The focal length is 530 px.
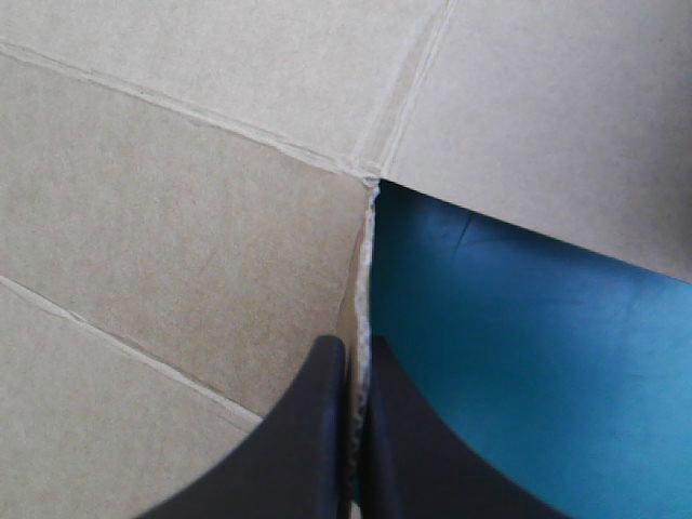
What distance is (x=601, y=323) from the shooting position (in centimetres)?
17.8

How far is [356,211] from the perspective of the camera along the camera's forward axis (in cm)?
20.3

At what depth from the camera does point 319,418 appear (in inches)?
3.30

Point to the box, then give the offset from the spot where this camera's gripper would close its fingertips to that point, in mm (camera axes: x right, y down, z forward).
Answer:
(163, 216), offset (-78, -40, 105)

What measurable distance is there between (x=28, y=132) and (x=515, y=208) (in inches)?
8.57

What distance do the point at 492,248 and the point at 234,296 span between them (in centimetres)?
10.3

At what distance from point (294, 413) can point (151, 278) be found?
16.1cm

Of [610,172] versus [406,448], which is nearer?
[406,448]

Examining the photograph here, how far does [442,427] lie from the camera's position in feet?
0.27

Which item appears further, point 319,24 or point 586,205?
point 319,24

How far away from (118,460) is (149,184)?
0.387 feet

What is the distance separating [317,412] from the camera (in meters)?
0.09

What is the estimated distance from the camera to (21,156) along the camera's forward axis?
0.25 metres

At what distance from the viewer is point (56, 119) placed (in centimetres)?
24.5

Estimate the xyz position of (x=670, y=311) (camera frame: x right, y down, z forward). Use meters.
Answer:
(0.104, 0.025, 0.173)

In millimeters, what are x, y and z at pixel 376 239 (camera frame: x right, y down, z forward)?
(12, 2, 200)

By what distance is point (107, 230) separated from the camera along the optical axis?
0.23m

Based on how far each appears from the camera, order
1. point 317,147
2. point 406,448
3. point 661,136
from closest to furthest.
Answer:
point 406,448
point 661,136
point 317,147
